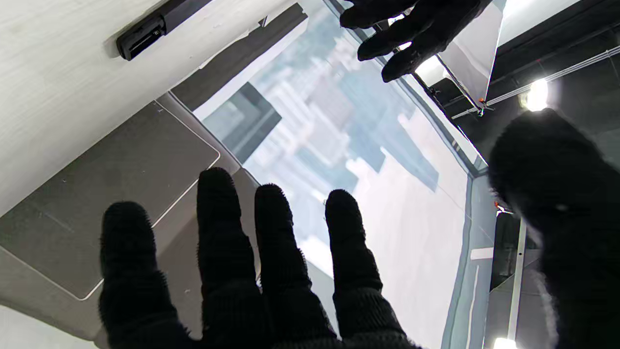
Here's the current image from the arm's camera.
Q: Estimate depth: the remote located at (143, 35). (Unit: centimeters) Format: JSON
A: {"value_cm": 29.0}
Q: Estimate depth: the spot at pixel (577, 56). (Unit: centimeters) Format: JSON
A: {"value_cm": 348.5}
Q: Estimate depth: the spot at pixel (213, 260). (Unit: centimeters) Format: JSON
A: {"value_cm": 8.5}
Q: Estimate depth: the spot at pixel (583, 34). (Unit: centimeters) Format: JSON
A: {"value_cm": 342.5}
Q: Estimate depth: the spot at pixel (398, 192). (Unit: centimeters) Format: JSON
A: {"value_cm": 87.2}
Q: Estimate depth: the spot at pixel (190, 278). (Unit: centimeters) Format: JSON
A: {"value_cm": 48.1}
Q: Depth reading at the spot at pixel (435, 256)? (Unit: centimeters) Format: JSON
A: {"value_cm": 89.0}
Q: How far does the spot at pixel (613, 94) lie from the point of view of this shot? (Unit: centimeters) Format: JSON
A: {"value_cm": 319.7}
